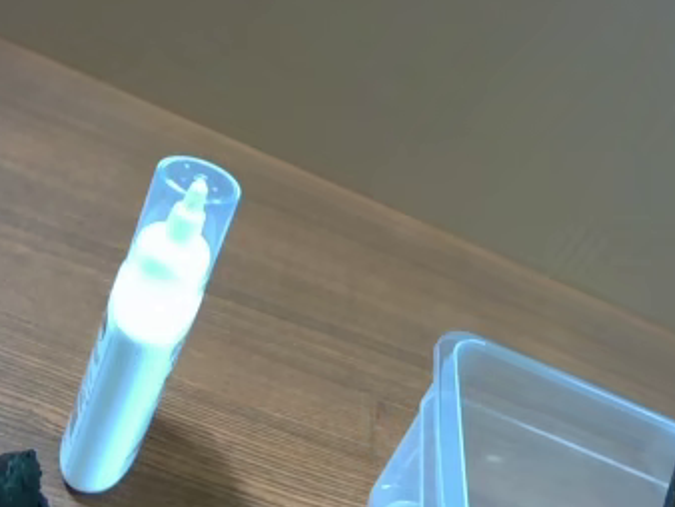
**Is the part of the container seen at (x=524, y=482) lost if only the left half of the frame is kept?**
Yes

**If one arm comes in from the left edge of the photo and another from the right, which arm is nearer to the container seen at (x=524, y=482), left or right?**
Right

